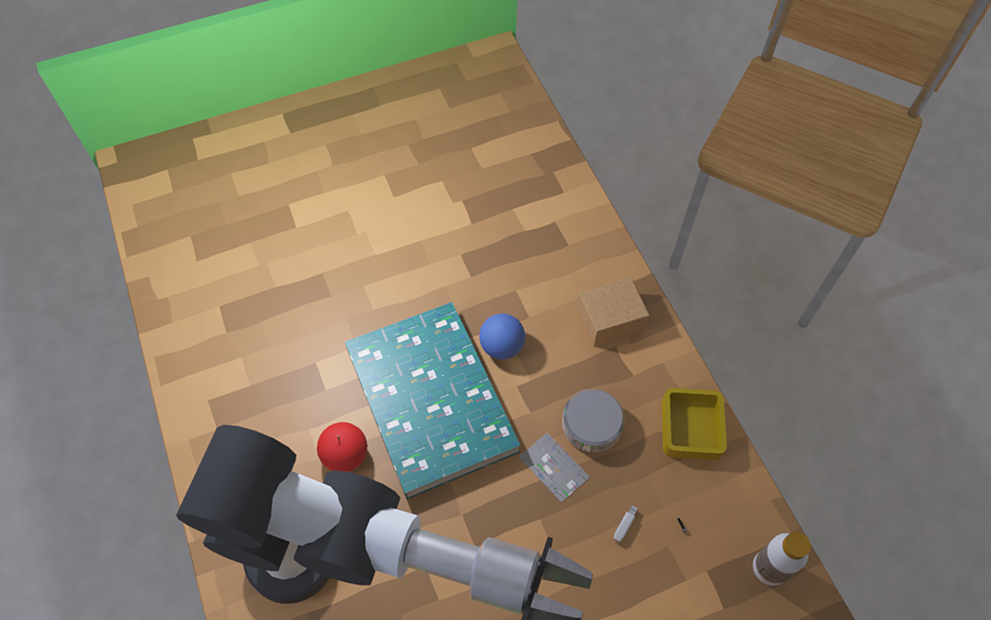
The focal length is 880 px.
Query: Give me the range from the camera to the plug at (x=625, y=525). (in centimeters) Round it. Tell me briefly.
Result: Roughly 116 centimeters.
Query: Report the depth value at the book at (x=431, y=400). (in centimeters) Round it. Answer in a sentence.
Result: It's about 123 centimeters away.
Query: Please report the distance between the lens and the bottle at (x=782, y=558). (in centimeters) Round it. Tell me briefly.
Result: Around 106 centimeters.
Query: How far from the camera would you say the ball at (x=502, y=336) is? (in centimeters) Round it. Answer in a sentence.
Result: I'd say 124 centimeters.
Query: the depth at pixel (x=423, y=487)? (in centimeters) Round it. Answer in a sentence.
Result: I'd say 118 centimeters.
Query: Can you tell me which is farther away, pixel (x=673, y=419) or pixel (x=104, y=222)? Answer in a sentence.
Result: That's pixel (x=104, y=222).
